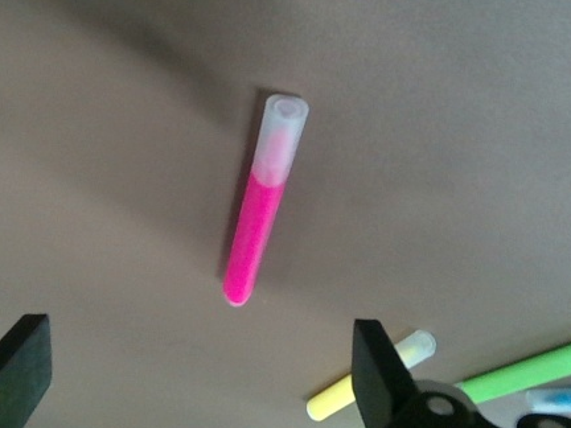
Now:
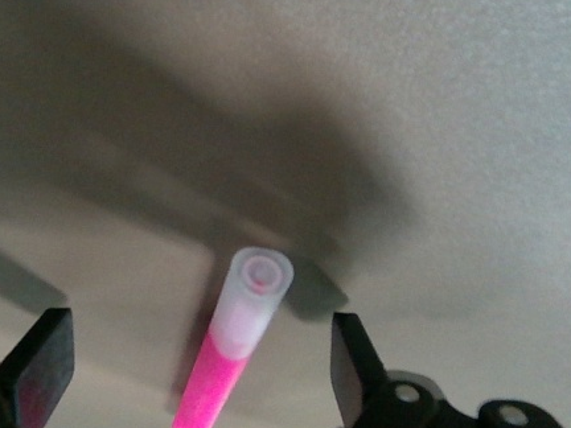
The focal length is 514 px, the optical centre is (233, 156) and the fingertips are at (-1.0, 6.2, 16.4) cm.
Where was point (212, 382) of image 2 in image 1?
[255, 218]
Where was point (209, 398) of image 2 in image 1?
[253, 235]
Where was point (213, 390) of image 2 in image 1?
[256, 226]
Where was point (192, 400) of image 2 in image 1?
[239, 243]
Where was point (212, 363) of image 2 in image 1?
[252, 199]
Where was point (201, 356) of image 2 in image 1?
[243, 198]
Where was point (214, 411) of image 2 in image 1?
[259, 247]
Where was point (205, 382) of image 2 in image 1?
[250, 221]
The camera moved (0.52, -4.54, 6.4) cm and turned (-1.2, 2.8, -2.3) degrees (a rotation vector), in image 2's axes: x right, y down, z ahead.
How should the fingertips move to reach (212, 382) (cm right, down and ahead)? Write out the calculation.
Same point in image 1: (255, 218)
Lens distortion: small
With the camera's turn undone = (255, 218) rotated by (1.2, -2.8, 2.3) degrees = (228, 207)
Parallax in y = 207 − 382 = -175 px
Pixels from centre = 207 − 156 = 51 px
Depth = (focal length × move down − pixels from centre × move ahead) ÷ parallax = (514 × (-4.54) − 51 × 6.4) ÷ (-175) = (-2333.56 − 326.4) ÷ (-175) = -2659.96 ÷ (-175) = 15.2 cm
Right of the camera = (x − centre x) × depth ÷ focal length = (212 − 233) × 15.2 ÷ 514 = -0.6 cm
Down from the camera = (y − centre y) × depth ÷ focal length = (382 − 156) × 15.2 ÷ 514 = 6.7 cm
Offset = (right, down, depth) − fingertips = (-0.6, 6.7, 15.2) − (-1.0, 6.2, 16.4) = (0.4, 0.5, -1.2) cm
Between the fingers? yes
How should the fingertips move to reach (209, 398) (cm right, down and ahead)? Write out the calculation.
Same point in image 1: (253, 235)
Lens distortion: small
With the camera's turn undone = (253, 235) rotated by (1.2, -2.8, 2.3) degrees = (225, 224)
Parallax in y = 224 − 398 = -174 px
Pixels from centre = 224 − 156 = 68 px
Depth = (focal length × move down − pixels from centre × move ahead) ÷ parallax = (514 × (-4.54) − 68 × 6.4) ÷ (-174) = (-2333.56 − 435.2) ÷ (-174) = -2768.76 ÷ (-174) = 15.9 cm
Right of the camera = (x − centre x) × depth ÷ focal length = (209 − 233) × 15.9 ÷ 514 = -0.7 cm
Down from the camera = (y − centre y) × depth ÷ focal length = (398 − 156) × 15.9 ÷ 514 = 7.5 cm
Offset = (right, down, depth) − fingertips = (-0.7, 7.5, 15.9) − (-1.0, 6.2, 16.4) = (0.3, 1.3, -0.5) cm
Between the fingers? maybe
